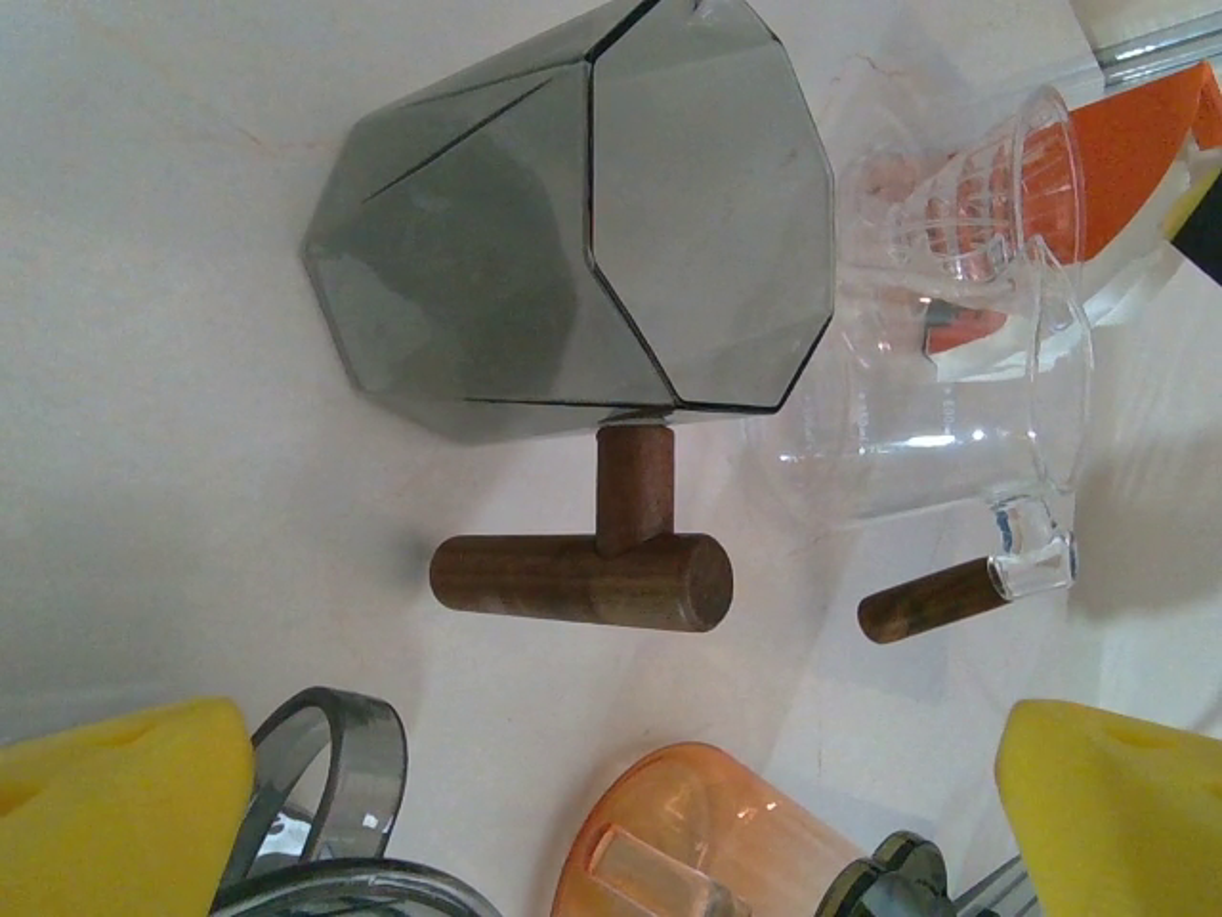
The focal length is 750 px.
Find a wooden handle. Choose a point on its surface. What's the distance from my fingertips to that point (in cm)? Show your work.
Where the fingertips would meet: pixel (624, 737), depth ~ 9.4 cm
Wooden handle: pixel (957, 593), depth ~ 30.0 cm
Ahead = object depth - fingertip depth = 30.0 - 9.4 = 20.6 cm
Right of the fingertips ~ 13.7 cm
Down from the fingertips ~ 2.0 cm
Distance = sqrt(ahead**2 + right**2 + down**2) = sqrt(20.6**2 + 13.7**2 + 2.0**2) = 24.8 cm
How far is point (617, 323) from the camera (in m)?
0.13
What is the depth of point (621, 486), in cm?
15.6
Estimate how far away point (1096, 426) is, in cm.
71.8
